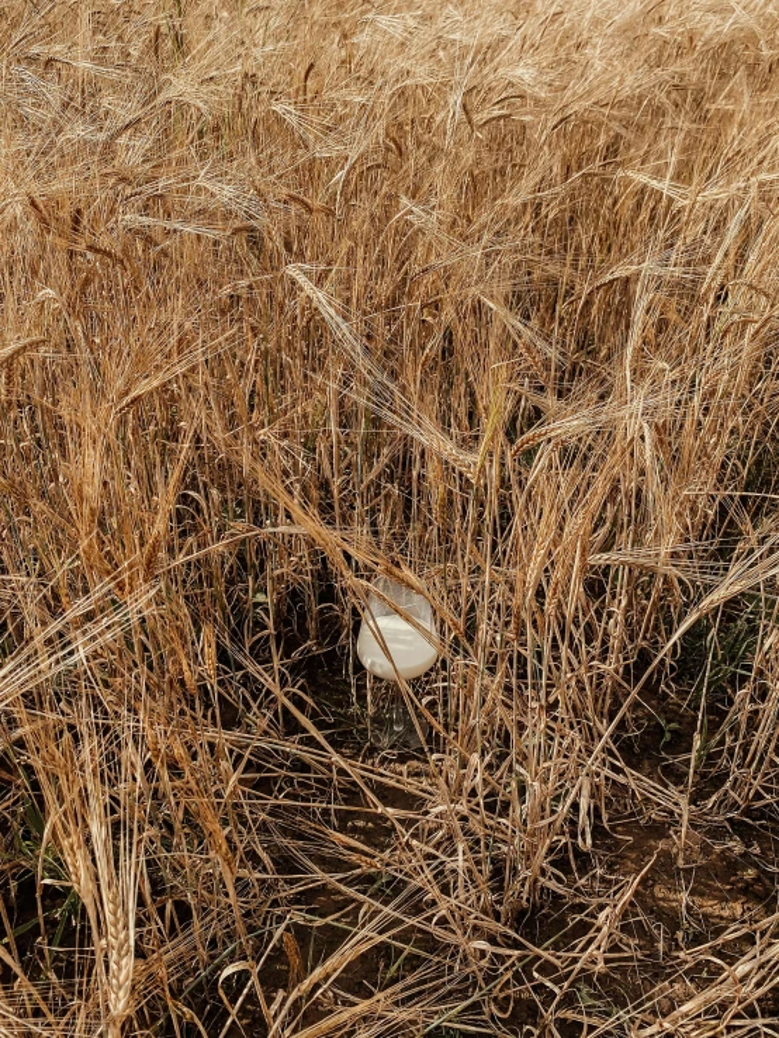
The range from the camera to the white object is 148 cm.
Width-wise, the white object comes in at 8 cm.
